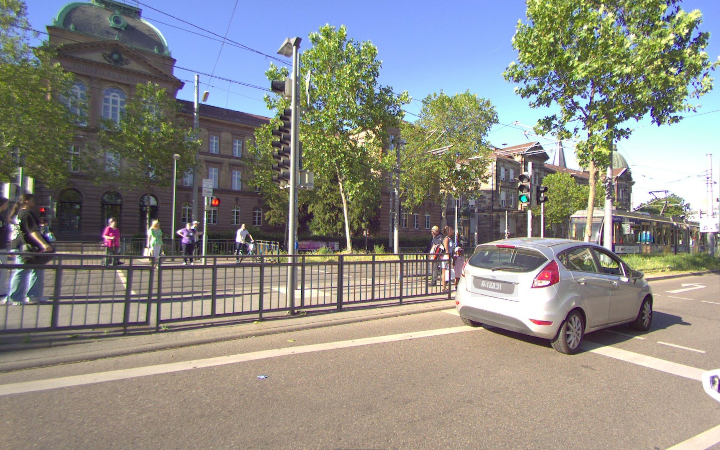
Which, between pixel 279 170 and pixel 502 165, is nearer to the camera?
pixel 279 170

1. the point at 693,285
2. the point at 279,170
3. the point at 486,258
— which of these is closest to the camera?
the point at 486,258

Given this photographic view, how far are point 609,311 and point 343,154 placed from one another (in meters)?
16.1

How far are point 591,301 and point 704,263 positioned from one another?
24610 mm

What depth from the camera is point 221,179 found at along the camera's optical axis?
5055 cm

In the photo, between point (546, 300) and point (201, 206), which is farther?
point (201, 206)

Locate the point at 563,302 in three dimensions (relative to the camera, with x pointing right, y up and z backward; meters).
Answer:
(2.49, -0.90, -4.59)

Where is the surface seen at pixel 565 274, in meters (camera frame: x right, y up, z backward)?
(2.65, -0.59, -4.83)

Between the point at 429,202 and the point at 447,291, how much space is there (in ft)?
163

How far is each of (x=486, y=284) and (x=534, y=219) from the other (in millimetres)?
73090

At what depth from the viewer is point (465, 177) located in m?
43.3

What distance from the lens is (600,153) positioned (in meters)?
14.1

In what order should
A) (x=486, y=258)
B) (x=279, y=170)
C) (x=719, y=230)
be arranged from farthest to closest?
(x=719, y=230)
(x=279, y=170)
(x=486, y=258)

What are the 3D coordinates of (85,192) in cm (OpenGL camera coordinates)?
(-2915, 353, -3877)

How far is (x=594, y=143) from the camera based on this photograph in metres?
12.4

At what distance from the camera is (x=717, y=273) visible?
59.6 ft

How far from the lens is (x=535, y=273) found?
15.4 ft

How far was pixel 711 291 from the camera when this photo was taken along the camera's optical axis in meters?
11.3

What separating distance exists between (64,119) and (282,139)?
2095 cm

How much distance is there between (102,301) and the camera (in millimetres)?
6610

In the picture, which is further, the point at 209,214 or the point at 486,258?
the point at 209,214

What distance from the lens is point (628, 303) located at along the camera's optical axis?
5.84 metres

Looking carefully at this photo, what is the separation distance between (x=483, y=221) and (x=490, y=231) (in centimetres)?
238
